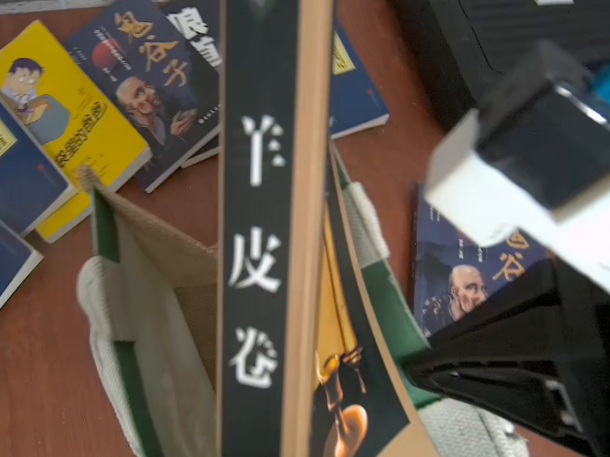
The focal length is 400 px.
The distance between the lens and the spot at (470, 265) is 47 cm.
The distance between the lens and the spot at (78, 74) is 42 cm.
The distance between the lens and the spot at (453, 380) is 20 cm.
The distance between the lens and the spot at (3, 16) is 47 cm.
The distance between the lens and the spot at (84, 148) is 41 cm.
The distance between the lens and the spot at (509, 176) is 12 cm.
